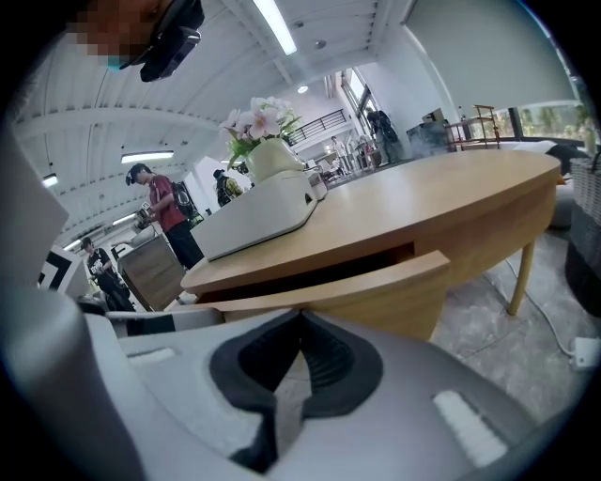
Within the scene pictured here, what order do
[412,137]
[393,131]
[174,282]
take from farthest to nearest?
[393,131] > [412,137] > [174,282]

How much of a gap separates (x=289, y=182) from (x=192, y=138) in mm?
4179

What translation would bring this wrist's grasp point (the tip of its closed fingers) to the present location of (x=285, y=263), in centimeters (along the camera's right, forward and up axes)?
(-0.7, 2.0, 3.1)

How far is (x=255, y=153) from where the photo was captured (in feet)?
0.763

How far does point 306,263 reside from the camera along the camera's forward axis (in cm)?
12.1

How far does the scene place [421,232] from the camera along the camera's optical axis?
8.8 centimetres

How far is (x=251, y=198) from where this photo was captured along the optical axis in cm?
19.6

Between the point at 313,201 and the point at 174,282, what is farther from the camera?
the point at 174,282

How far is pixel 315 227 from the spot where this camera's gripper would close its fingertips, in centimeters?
10.4

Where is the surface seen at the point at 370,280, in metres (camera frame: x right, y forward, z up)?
(0.052, 0.098, -0.031)

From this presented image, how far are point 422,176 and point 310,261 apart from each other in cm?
26.5

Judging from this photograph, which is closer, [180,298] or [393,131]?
[180,298]

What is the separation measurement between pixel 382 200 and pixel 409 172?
0.211 m

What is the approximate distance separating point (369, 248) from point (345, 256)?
0.020 meters

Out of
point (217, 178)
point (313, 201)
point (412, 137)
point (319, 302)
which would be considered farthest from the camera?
point (217, 178)

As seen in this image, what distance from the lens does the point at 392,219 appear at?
0.368ft

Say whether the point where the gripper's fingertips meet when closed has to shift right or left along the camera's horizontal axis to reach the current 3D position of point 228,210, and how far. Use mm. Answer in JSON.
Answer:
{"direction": "left", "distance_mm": 111}

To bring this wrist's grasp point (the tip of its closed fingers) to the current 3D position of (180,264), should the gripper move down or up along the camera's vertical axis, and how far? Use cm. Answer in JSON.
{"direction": "down", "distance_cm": 19.3}

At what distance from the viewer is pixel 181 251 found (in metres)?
1.134

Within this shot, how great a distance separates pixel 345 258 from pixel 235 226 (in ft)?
0.619

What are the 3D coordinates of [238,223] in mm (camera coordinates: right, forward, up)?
(-103, 220, 27)

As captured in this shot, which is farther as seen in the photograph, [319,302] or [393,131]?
[393,131]

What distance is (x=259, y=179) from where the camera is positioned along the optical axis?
0.822ft

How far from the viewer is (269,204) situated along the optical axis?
19.3 centimetres

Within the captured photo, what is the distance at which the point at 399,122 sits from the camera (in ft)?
7.320

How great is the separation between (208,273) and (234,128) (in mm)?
287

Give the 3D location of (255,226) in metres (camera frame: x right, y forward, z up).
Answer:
(-0.071, 0.215, 0.020)
